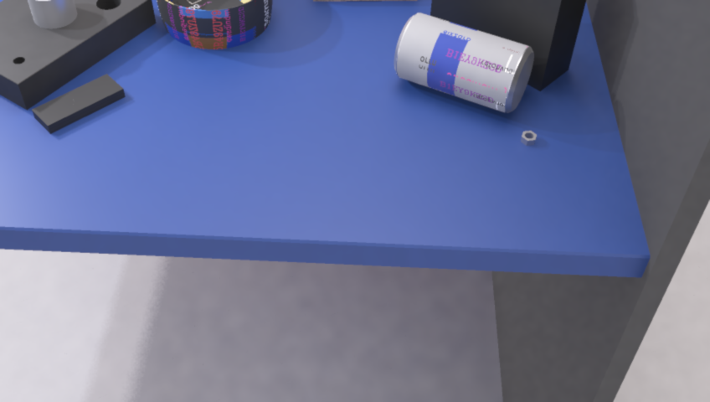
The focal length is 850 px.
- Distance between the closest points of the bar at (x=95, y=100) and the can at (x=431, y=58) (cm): 26
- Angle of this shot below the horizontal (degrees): 47
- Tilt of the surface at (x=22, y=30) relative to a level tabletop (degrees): 0
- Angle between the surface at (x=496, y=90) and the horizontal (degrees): 78
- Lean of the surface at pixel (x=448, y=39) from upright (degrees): 68
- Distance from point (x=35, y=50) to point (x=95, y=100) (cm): 8
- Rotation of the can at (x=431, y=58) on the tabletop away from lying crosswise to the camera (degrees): 27
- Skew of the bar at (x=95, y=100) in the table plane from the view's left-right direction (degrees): 43
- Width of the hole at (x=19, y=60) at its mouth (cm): 1
